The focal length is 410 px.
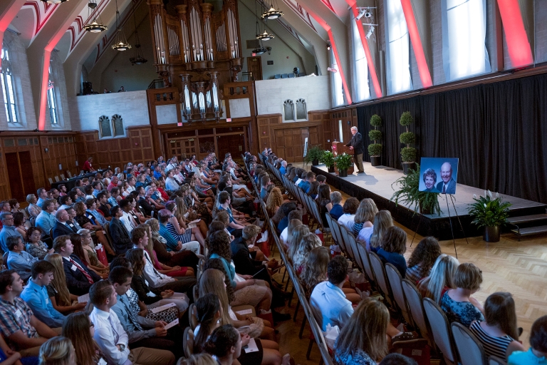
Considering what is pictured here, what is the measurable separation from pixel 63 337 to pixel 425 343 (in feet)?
7.63

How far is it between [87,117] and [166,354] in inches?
764

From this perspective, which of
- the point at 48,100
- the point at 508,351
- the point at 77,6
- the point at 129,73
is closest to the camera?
the point at 508,351

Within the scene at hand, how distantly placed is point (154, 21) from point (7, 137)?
9400 millimetres

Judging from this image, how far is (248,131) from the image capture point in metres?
21.4

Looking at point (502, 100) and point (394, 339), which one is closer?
point (394, 339)

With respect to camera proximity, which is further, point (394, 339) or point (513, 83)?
point (513, 83)

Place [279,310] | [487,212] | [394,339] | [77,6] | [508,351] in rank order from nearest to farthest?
[508,351]
[394,339]
[279,310]
[487,212]
[77,6]

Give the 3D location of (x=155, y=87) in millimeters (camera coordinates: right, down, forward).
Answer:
(-6477, -5225, 22594)

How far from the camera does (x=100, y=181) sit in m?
10.9

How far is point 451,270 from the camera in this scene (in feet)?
10.2

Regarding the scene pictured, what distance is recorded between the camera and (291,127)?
20984mm

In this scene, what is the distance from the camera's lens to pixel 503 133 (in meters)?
8.16

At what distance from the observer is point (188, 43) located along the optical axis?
20.1 m

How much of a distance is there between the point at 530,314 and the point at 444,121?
7.09 m

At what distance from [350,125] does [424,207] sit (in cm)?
1127

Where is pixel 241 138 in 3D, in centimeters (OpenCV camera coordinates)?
(-178, -246, 2312)

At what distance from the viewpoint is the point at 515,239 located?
6344 mm

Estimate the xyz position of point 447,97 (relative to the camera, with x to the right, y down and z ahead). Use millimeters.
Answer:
(4242, -2073, 10016)

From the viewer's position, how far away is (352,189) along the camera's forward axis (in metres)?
10.9

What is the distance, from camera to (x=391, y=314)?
4074 millimetres

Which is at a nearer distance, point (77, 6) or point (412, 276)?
point (412, 276)

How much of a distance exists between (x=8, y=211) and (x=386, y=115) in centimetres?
1117
